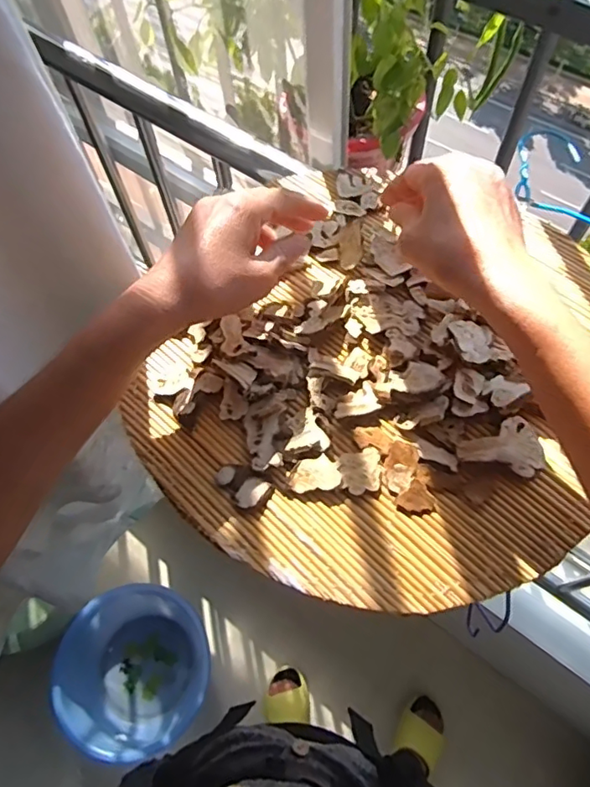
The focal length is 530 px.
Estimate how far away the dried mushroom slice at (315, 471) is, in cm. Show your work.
Opposite edges: (288, 478), (342, 478)
Physical span ~ 3.4 cm
Span in pixels = 342 - 288 = 54 px
Distance from the camera = focal length * physical span / span in pixels = 530 * 3.4 / 54 = 33.4 cm
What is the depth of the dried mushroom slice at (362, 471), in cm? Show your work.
Opposite edges: (363, 449), (363, 494)
Physical span ~ 2.9 cm
Span in pixels = 494 - 449 = 45 px
Distance from the camera = focal length * physical span / span in pixels = 530 * 2.9 / 45 = 34.2 cm
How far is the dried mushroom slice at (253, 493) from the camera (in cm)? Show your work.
Opposite edges: (264, 480), (240, 508)
Physical span ~ 2.4 cm
Span in pixels = sqrt((264 - 240)**2 + (508 - 480)**2) = 37 px
Distance from the camera = focal length * physical span / span in pixels = 530 * 2.4 / 37 = 34.4 cm
